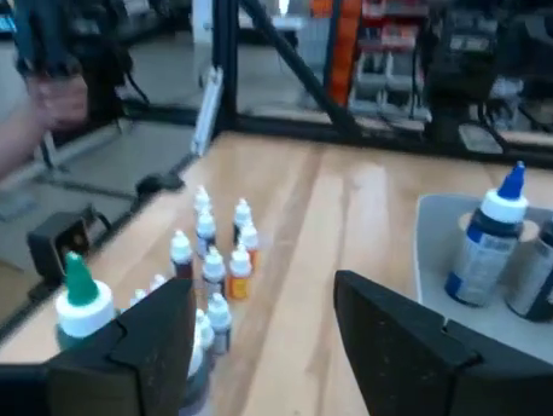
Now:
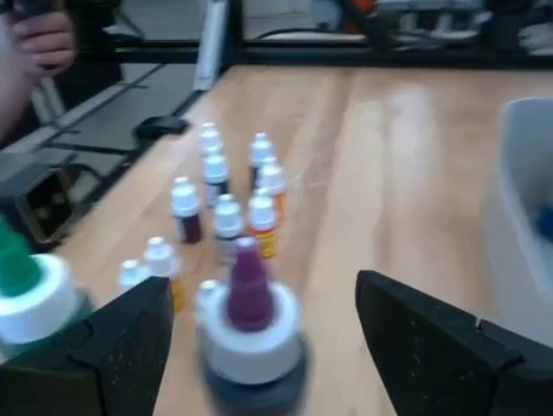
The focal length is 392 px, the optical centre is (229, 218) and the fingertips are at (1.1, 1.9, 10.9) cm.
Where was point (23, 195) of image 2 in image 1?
[56, 236]
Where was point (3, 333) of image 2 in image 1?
[66, 330]
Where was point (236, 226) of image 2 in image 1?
[219, 273]
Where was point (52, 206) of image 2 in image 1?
[73, 245]
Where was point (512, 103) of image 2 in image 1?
[423, 198]
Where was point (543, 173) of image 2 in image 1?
[452, 247]
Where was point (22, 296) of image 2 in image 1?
[86, 306]
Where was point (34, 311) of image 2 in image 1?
[93, 316]
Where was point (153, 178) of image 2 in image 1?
[154, 227]
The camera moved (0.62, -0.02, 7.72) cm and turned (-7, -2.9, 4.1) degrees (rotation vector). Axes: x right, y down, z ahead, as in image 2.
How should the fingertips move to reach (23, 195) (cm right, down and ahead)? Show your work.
Match in image 1: (56, 236)
Lens distortion: small
Without the rotation = (56, 236) rotated by (7, 2.9, -4.1) degrees = (79, 200)
Shift in x = 79 - 23 = 56 px
Pixels from centre = 79 - 229 = -150 px
Depth = (focal length × move right - pixels from centre × move ahead) / shift = (392 × 0.62 - (-150) × 7.72) / 56 = (243.04 - (-1158)) / 56 = 1401.04 / 56 = 25.0 cm
Right of the camera = (x - centre x) × depth / focal length = (23 - 229) × 25.0 / 392 = -13.1 cm
Down from the camera = (y - centre y) × depth / focal length = (195 - 218) × 25.0 / 392 = -1.5 cm
From the fingertips = (right, down, depth) - fingertips = (-13.1, -1.5, 25.0) - (1.1, 1.9, 10.9) = (-14.2, -3.4, 14.1) cm
Would closing now pinch that exact spot? no
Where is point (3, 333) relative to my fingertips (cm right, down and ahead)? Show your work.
Match in image 1: (66, 330)
Lens distortion: small
Without the rotation = (66, 330) rotated by (7, 2.9, -4.1) degrees = (99, 288)
Shift in x = 99 - 3 = 96 px
Pixels from centre = 99 - 229 = -130 px
Depth = (focal length × move right - pixels from centre × move ahead) / shift = (392 × 0.62 - (-130) × 7.72) / 96 = (243.04 - (-1003.6)) / 96 = 1246.64 / 96 = 13.0 cm
Right of the camera = (x - centre x) × depth / focal length = (3 - 229) × 13.0 / 392 = -7.5 cm
Down from the camera = (y - centre y) × depth / focal length = (333 - 218) × 13.0 / 392 = 3.8 cm
From the fingertips = (right, down, depth) - fingertips = (-7.5, 3.8, 13.0) - (1.1, 1.9, 10.9) = (-8.6, 1.9, 2.1) cm
Would closing now pinch that exact spot? no
